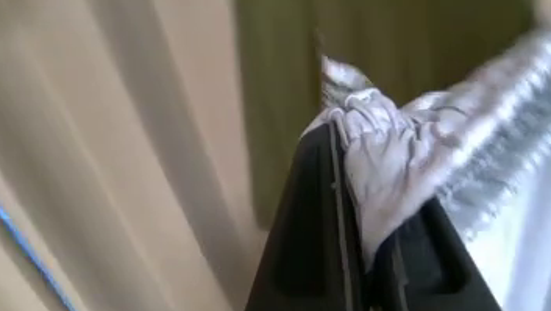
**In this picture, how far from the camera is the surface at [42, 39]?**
49.1 centimetres

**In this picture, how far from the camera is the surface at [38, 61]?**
50.1 centimetres

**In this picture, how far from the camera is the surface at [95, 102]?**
54.1 centimetres

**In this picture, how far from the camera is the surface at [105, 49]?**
52.1 centimetres

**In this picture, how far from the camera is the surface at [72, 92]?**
52.7 centimetres

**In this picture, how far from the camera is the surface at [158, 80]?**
57.1 centimetres

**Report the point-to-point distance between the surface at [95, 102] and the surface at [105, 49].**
5.7 centimetres

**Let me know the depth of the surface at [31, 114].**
52.6 centimetres

